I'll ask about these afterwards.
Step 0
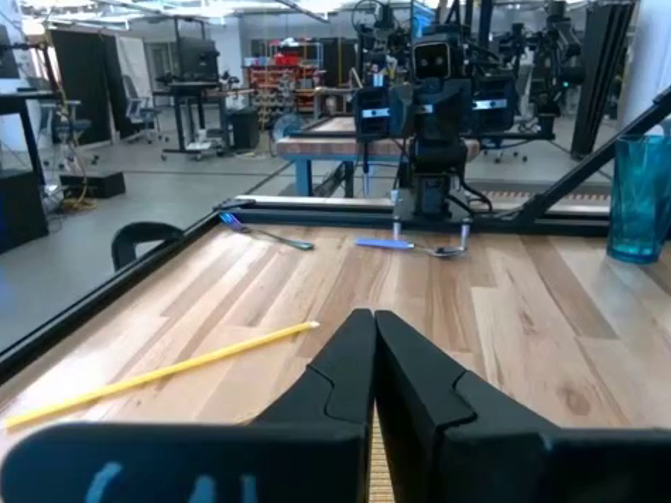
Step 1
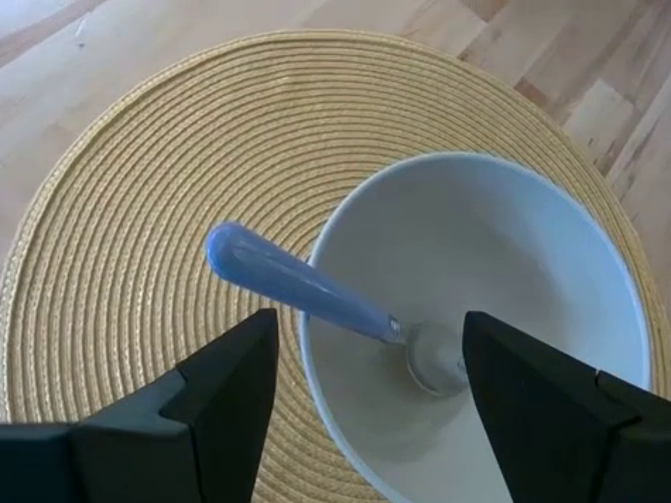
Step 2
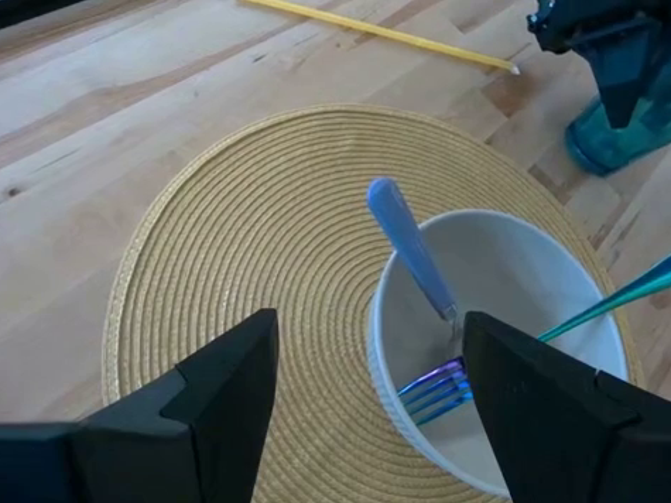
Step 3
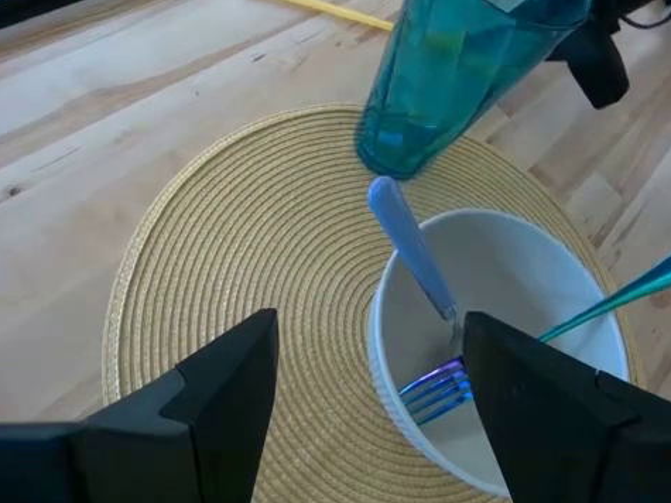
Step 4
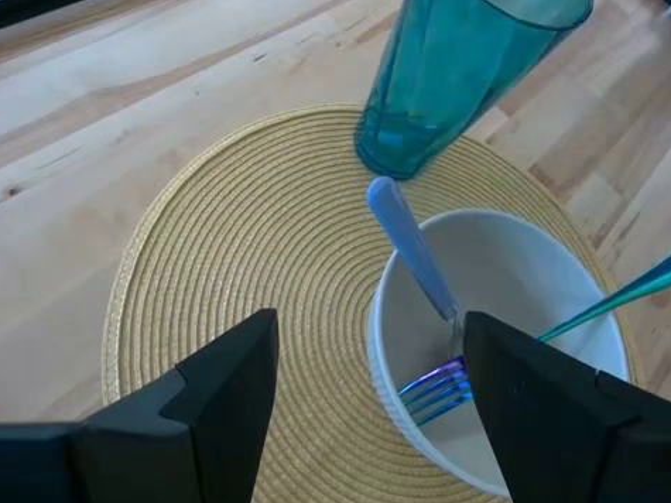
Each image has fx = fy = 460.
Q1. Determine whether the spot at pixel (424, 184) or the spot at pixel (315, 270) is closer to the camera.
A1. spot at pixel (315, 270)

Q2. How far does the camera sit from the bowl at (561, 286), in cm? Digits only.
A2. 31.0

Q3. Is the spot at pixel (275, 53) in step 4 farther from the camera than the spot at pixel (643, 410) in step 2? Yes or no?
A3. yes

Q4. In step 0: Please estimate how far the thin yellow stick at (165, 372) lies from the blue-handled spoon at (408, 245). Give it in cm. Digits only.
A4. 45.3

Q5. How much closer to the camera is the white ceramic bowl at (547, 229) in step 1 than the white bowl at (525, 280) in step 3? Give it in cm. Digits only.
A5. 7.8

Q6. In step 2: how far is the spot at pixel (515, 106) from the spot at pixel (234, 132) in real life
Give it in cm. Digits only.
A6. 29.9

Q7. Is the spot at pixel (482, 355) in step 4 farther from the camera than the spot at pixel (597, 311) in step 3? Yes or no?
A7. no

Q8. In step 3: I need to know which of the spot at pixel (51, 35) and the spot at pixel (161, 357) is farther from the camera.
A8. spot at pixel (51, 35)

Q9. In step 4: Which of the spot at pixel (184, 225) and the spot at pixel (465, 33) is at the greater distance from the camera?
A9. spot at pixel (184, 225)

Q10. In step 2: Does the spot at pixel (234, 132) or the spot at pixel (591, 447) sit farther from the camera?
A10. spot at pixel (234, 132)

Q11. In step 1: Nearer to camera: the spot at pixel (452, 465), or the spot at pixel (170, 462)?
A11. spot at pixel (170, 462)

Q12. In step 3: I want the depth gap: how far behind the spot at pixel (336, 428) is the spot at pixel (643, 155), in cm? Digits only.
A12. 21.1

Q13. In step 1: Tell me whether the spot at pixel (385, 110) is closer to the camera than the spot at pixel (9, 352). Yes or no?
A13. no

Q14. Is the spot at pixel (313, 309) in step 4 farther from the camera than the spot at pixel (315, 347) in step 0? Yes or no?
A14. no

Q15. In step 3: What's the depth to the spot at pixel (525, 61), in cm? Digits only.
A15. 25.1

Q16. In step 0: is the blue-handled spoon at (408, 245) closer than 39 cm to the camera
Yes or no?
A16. no

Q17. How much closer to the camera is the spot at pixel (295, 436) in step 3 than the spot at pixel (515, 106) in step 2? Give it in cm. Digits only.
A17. 19.1

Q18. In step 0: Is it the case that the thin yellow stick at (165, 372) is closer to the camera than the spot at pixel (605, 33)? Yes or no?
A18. yes

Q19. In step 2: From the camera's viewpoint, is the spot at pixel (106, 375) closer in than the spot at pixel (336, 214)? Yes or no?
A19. yes

